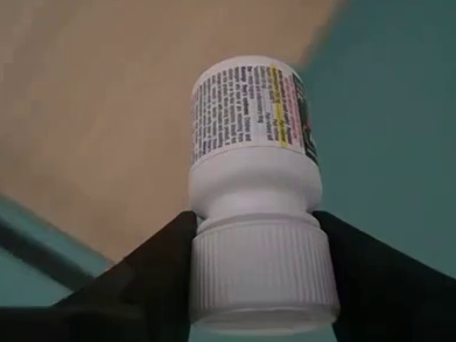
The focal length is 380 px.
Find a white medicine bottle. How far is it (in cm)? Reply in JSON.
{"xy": [253, 114], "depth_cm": 9.6}
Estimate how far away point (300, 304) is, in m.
0.07
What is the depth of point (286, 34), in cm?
17.3
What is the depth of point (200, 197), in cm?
9.4
